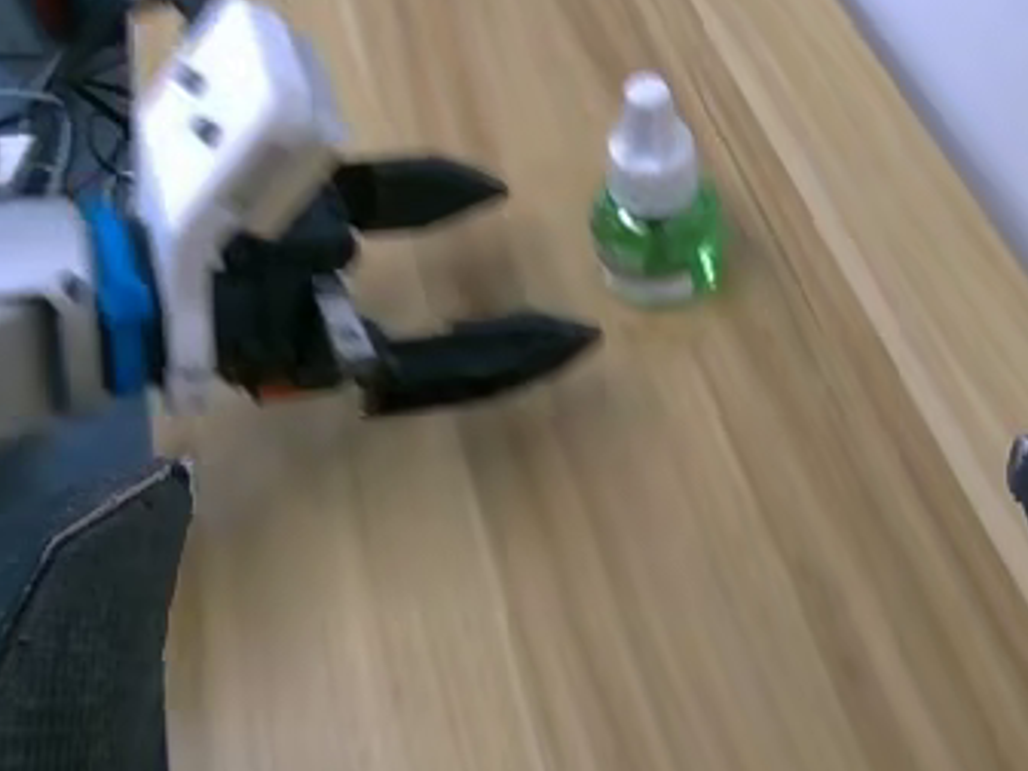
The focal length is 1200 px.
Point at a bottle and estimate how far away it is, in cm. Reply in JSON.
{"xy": [653, 221], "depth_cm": 39.0}
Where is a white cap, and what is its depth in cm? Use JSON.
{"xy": [653, 151], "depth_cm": 37.2}
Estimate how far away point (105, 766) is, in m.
0.081
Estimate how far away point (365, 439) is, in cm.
41.1
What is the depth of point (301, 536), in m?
0.391
